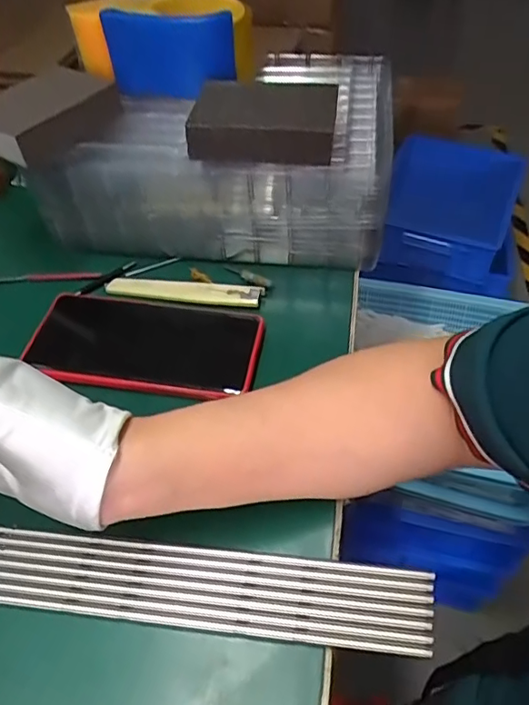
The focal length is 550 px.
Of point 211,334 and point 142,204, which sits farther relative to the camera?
point 211,334

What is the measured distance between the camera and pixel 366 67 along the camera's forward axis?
0.475 m

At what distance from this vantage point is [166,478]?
0.862 feet

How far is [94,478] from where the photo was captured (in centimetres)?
24.4

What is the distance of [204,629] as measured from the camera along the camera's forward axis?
0.278 metres

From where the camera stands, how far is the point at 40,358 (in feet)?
1.781

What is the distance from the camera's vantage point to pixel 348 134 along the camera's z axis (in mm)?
416

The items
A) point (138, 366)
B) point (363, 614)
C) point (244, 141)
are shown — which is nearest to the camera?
point (363, 614)

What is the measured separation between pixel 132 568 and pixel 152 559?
0.011m

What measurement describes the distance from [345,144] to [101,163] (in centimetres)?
18.1

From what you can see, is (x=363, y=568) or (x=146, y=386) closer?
(x=363, y=568)

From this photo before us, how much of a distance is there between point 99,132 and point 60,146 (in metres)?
0.034

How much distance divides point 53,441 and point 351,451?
0.149 metres

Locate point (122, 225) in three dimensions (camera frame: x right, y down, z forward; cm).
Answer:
(-11.3, -10.1, 43.5)

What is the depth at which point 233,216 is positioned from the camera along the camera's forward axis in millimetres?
424

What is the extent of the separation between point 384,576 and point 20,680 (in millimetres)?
189

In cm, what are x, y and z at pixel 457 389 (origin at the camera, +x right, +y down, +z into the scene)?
(10.3, 2.0, 29.2)

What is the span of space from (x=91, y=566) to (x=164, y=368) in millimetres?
302

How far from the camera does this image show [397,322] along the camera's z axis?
84.2 centimetres

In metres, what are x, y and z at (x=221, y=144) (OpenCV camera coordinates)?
(-0.029, -0.141, 0.372)

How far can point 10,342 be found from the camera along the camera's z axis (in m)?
0.524

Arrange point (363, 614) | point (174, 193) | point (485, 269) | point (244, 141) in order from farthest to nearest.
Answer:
1. point (485, 269)
2. point (174, 193)
3. point (244, 141)
4. point (363, 614)

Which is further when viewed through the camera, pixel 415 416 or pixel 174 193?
pixel 174 193
